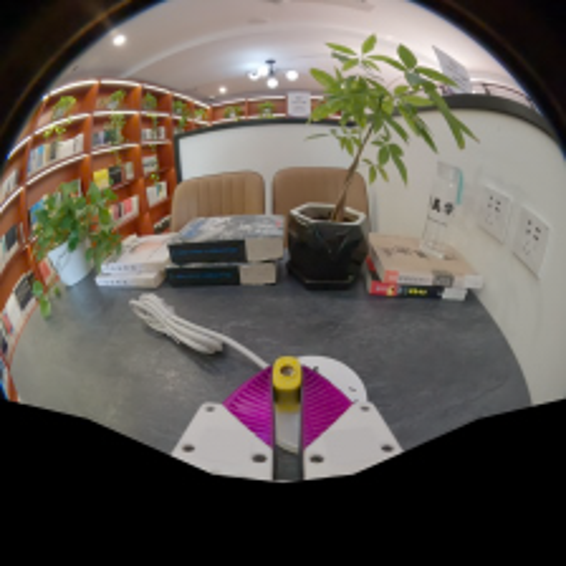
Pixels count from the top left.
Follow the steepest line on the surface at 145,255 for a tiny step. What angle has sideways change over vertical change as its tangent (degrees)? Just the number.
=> 89
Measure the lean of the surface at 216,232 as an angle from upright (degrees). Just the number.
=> 88
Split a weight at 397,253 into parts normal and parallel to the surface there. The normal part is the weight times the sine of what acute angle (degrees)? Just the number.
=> 88
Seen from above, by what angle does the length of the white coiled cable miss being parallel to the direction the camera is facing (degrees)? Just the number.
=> 63
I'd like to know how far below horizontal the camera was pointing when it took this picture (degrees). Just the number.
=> 34
